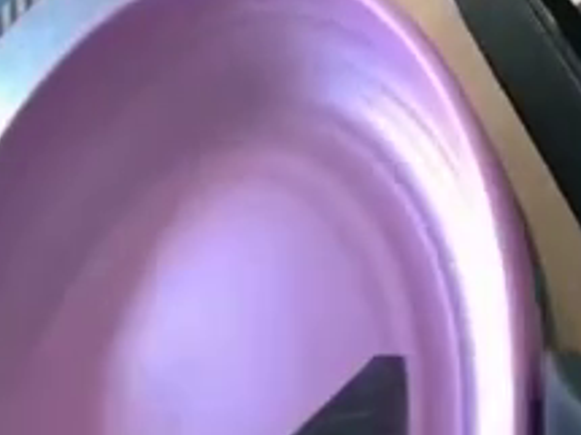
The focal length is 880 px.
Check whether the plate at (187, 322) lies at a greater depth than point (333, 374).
yes
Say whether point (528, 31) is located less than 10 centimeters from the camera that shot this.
no
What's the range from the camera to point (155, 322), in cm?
approximately 23.0 centimeters
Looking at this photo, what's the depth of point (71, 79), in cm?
approximately 23.1 centimeters
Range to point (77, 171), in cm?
approximately 24.1 centimeters
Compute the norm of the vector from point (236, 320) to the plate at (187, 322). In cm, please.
approximately 1.6 centimeters
